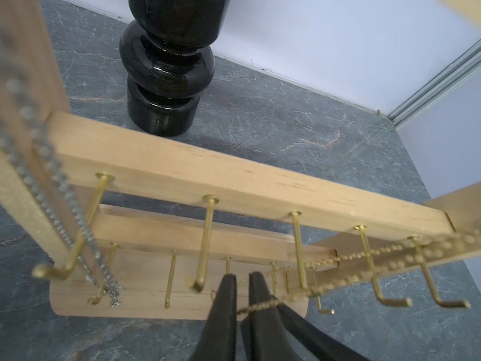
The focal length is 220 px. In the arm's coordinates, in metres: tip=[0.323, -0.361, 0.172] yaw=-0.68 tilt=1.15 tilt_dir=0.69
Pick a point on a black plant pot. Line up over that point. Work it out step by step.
Black plant pot: pixel (178, 9)
Where the gripper would land: (172, 314)
Gap right in the picture ≈ -0.054 m (as if seen from straight overhead; perspective puts the point's pixel right of the landing spot)
Gap up in the picture ≈ 0.183 m
Picture right, in the arm's axes = (cos(yaw), sin(yaw)) = (cos(-0.68), sin(-0.68)) = (0.778, -0.629)
Picture up, in the arm's axes = (-sin(yaw), cos(yaw)) = (0.629, 0.778)
Move = gap right × picture right + gap up × picture up = -0.054 × (0.778, -0.629) + 0.183 × (0.629, 0.778) = (0.073, 0.176) m
New position = tip + move = (0.323, -0.361) + (0.073, 0.176) = (0.396, -0.185) m
Distance to move = √(0.073² + 0.176²) = 0.191 m
Lined up to begin with (within 0.02 m)? 0.191 ≥ 0.02, so no
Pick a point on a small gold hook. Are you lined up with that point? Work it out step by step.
Small gold hook: pixel (94, 300)
Where the gripper would land: (172, 314)
Gap right in the picture ≈ -0.066 m
Gap up in the picture ≈ 0.007 m
Picture right, in the arm's axes = (cos(yaw), sin(yaw)) = (cos(-0.68), sin(-0.68)) = (0.778, -0.629)
Picture up, in the arm's axes = (-sin(yaw), cos(yaw)) = (0.629, 0.778)
Move = gap right × picture right + gap up × picture up = -0.066 × (0.778, -0.629) + 0.007 × (0.629, 0.778) = (-0.047, 0.047) m
New position = tip + move = (0.323, -0.361) + (-0.047, 0.047) = (0.276, -0.314) m
Distance to move = √((-0.047)² + 0.047²) = 0.066 m
Lined up (within 0.02 m)? 0.066 ≥ 0.02, so no
